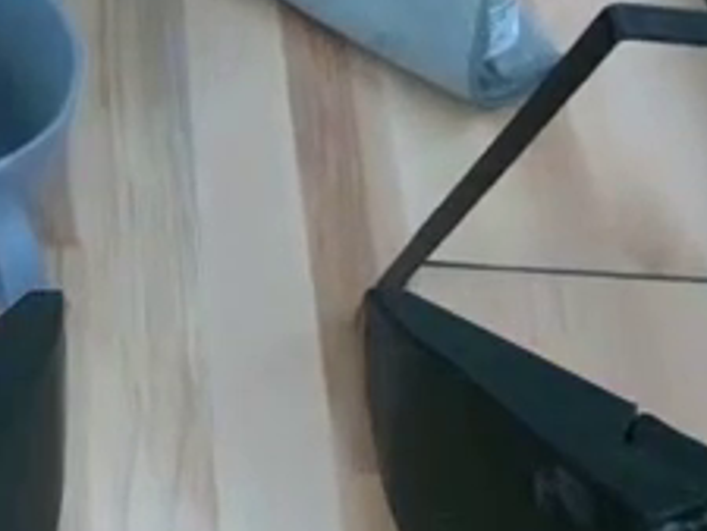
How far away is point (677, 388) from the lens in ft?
1.26

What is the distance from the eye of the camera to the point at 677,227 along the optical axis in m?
0.48

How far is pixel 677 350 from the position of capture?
391 millimetres

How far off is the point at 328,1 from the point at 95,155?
131 millimetres

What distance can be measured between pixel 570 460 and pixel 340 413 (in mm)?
316

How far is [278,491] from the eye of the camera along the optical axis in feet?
1.20

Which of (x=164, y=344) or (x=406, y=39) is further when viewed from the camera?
(x=406, y=39)

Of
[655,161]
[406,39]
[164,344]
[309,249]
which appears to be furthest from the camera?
[655,161]

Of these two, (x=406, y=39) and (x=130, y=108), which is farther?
(x=406, y=39)

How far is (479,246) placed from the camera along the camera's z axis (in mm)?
441

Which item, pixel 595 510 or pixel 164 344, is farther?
pixel 164 344

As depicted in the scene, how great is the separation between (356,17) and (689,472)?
1.316 feet

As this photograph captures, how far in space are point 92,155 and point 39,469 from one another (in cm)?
32.8

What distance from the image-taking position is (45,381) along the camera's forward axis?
0.280 feet

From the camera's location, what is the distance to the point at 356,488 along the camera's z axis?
0.38 meters

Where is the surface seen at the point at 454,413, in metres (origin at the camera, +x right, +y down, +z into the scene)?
(0.007, 0.012, 0.089)

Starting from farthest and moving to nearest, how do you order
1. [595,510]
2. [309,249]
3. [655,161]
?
[655,161] > [309,249] > [595,510]

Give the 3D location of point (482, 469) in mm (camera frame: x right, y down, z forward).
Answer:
(9, 15, 85)

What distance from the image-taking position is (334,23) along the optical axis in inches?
18.05

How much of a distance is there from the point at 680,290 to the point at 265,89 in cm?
17.7

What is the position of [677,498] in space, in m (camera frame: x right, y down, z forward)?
(0.019, 0.014, 0.070)

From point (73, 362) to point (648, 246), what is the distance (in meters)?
0.25

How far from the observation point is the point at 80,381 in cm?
35.8
